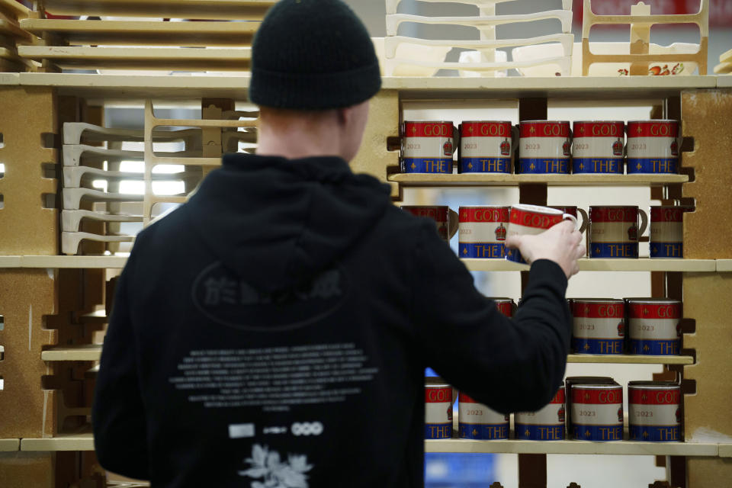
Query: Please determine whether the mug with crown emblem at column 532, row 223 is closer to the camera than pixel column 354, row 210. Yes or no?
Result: no
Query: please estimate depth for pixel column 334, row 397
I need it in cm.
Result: It's 127.4 cm away.
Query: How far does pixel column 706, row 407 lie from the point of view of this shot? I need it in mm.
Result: Somewhere near 2036 mm.
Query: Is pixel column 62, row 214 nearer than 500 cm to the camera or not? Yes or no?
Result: yes
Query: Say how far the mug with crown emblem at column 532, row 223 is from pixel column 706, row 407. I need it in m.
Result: That's roughly 0.620 m.
